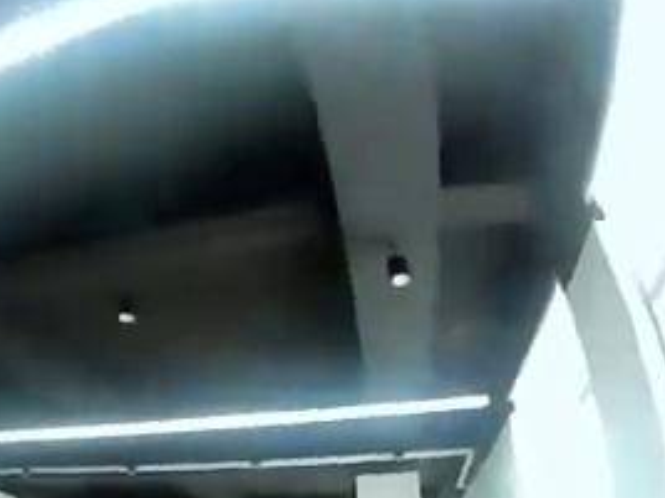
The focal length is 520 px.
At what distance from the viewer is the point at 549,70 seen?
7.263ft

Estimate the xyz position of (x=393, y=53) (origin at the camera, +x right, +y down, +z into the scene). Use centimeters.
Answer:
(27.2, -77.5, 197.1)

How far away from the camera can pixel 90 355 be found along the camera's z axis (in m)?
3.240

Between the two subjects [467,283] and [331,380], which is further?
[331,380]

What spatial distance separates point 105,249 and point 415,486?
12.731ft

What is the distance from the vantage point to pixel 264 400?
12.611ft

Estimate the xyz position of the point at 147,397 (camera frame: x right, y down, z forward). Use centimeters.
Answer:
(-138.2, 110.7, 366.5)

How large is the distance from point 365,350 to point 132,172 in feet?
6.215

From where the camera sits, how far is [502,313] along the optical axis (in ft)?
11.183

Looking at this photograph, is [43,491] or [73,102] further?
[43,491]

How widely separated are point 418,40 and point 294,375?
2520mm

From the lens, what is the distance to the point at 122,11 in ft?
4.816

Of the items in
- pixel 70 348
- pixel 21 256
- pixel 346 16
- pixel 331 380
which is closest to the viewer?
pixel 346 16

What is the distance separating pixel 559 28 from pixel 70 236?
2.602 m

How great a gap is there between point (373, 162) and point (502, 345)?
1.970 meters

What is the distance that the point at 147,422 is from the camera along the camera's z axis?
3636 millimetres

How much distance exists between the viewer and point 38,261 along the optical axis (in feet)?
8.519

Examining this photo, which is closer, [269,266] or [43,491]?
[269,266]

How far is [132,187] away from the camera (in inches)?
94.01

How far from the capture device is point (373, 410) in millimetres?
3862

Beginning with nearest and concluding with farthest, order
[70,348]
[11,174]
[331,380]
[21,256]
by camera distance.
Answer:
[11,174] < [21,256] < [70,348] < [331,380]

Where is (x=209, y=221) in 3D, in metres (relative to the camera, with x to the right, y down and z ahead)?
(-0.606, -0.144, 2.615)

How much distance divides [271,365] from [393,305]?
1.008 meters
